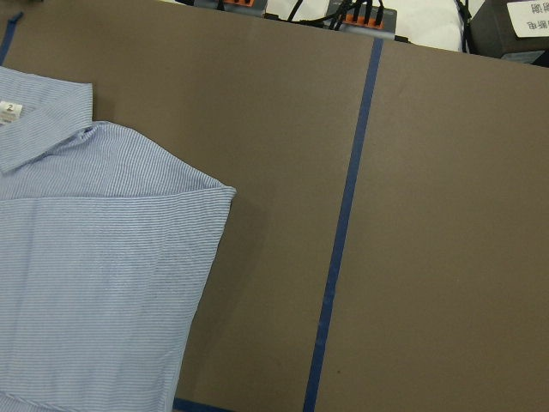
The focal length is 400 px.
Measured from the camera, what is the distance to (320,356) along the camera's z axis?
361 millimetres

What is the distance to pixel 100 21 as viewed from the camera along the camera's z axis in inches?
17.32

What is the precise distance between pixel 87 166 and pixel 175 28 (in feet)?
0.58

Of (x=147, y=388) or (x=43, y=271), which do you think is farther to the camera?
(x=43, y=271)

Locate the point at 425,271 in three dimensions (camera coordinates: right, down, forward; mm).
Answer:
(143, 63, 376)

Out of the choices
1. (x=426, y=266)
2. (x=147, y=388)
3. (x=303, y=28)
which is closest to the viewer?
(x=147, y=388)

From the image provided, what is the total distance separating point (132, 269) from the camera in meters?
0.38

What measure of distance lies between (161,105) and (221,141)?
76 millimetres

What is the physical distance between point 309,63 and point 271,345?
29.0 centimetres

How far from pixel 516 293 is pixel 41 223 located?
46.2 cm

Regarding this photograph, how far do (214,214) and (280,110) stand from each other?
0.438 feet

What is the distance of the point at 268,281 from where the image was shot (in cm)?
37.7

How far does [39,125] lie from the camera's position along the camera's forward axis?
0.41 meters

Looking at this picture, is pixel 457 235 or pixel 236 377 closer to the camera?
pixel 236 377

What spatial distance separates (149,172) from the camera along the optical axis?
0.40 meters

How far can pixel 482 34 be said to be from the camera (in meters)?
0.50

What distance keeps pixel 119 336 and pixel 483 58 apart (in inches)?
18.20

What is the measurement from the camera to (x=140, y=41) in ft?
1.42

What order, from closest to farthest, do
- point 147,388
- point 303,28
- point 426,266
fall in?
point 147,388 → point 426,266 → point 303,28

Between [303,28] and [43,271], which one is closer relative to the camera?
[43,271]

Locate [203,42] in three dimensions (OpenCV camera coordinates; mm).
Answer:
(-78, -177, 432)

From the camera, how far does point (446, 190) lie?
0.39 m

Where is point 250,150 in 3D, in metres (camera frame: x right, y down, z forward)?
(-0.025, -0.055, 0.405)
